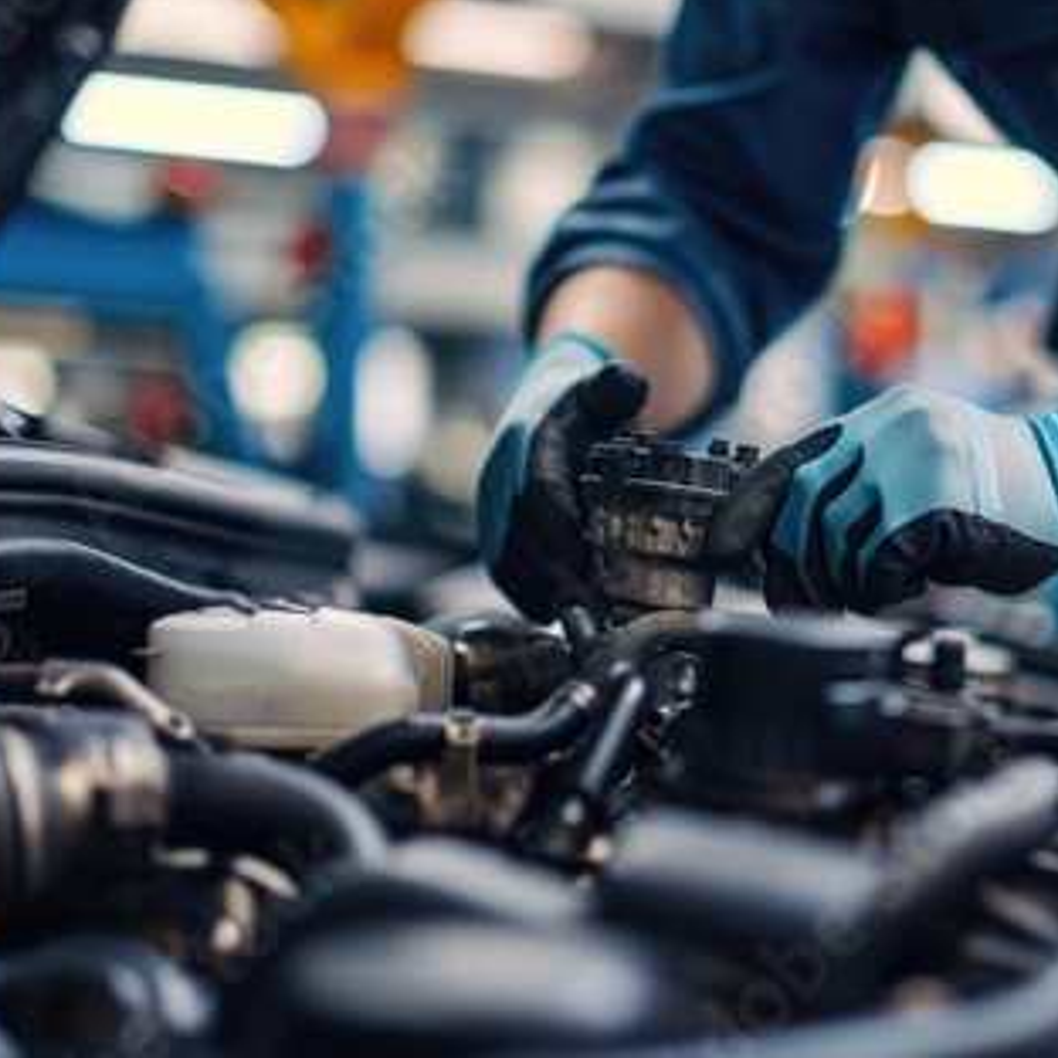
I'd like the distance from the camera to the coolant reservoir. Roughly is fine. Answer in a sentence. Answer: Seen from the camera, the coolant reservoir lies at a depth of 1.11 m.
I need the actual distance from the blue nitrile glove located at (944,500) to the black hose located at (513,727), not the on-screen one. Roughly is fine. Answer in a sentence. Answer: The blue nitrile glove located at (944,500) and the black hose located at (513,727) sit about 0.27 m from each other.
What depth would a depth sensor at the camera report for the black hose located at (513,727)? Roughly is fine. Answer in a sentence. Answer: Along the camera's viewing axis, the black hose located at (513,727) is 1.10 m out.
